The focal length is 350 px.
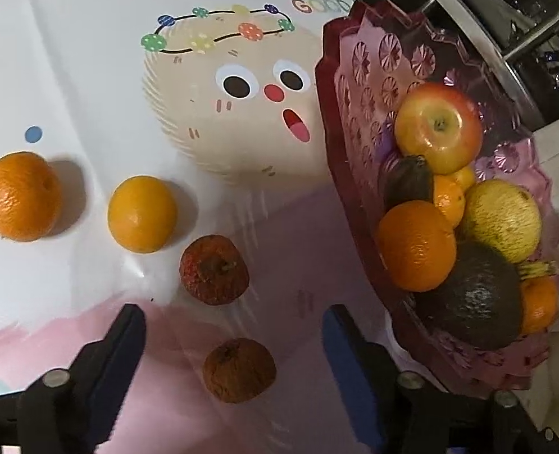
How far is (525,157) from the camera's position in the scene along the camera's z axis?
0.872 ft

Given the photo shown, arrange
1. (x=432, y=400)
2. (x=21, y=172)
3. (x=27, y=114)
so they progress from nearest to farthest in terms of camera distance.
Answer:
(x=432, y=400) → (x=21, y=172) → (x=27, y=114)

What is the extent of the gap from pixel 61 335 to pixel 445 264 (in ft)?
0.60

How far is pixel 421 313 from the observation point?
176 mm

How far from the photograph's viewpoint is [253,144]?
0.20 m

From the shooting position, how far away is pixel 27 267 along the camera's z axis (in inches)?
5.05

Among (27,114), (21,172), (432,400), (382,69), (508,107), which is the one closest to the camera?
(432,400)

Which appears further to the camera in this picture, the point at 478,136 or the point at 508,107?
the point at 508,107

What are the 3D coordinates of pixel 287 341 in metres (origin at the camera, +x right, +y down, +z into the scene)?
(0.005, 0.060, 0.176)

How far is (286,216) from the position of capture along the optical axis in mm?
197

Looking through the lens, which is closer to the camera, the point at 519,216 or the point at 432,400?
the point at 432,400

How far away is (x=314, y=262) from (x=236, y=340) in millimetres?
66

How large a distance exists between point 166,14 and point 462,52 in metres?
0.24

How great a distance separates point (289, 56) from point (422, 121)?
0.356 feet

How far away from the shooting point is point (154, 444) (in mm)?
132

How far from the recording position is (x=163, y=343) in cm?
14.9

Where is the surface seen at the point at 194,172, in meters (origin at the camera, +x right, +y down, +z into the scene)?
(-0.045, -0.029, 0.179)

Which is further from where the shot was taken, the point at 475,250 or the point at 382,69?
the point at 382,69

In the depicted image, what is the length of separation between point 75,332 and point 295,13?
289 mm

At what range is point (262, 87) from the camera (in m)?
0.22

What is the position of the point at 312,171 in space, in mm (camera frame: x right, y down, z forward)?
(21, -34, 214)

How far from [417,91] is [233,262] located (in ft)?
0.56

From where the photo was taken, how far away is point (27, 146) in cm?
14.1
